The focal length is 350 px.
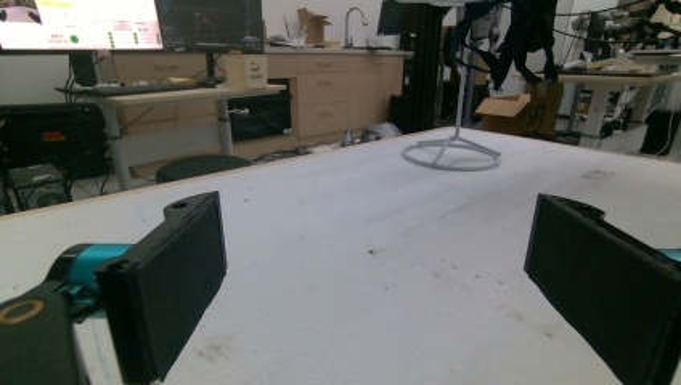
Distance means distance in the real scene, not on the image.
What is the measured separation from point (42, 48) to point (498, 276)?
1.654 meters

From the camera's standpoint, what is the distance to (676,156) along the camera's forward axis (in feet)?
8.510

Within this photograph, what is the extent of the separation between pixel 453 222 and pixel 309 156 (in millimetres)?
257

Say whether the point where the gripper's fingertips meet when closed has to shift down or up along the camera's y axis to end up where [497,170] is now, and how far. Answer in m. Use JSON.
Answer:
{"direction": "up", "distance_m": 0.035}

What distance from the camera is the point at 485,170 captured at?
1.461 ft

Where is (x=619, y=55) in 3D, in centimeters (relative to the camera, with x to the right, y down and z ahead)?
(154.1, -75.9, 191.3)

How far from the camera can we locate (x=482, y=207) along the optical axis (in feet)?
1.106

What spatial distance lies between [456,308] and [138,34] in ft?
5.787

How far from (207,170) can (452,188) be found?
96.1cm

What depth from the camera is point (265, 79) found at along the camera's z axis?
5.381 ft

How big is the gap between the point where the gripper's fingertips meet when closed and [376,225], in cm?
18.9

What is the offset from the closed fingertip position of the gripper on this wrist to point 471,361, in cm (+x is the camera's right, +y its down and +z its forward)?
(5.3, 7.4, 5.3)

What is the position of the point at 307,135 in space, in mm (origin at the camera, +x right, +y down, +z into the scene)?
(-290, -499, 3067)

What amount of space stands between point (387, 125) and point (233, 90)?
1319 millimetres

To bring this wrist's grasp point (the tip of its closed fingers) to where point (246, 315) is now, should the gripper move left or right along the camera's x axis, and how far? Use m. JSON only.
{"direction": "left", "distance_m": 0.063}

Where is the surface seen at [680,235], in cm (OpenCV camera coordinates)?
(27.8, 3.5, 28.4)

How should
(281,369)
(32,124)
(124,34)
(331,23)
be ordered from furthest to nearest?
(331,23), (32,124), (124,34), (281,369)

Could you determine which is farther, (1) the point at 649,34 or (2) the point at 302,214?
(1) the point at 649,34

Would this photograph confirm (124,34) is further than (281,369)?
Yes

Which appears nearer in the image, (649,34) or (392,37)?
(649,34)

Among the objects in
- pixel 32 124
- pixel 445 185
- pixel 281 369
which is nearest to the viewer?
pixel 281 369

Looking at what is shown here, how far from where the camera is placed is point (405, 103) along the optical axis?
3.174 m

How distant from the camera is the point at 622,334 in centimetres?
6.5

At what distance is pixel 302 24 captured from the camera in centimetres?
291.2

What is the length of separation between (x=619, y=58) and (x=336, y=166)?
7.345 feet

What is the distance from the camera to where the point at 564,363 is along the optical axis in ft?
0.541

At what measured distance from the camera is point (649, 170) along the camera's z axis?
450 mm
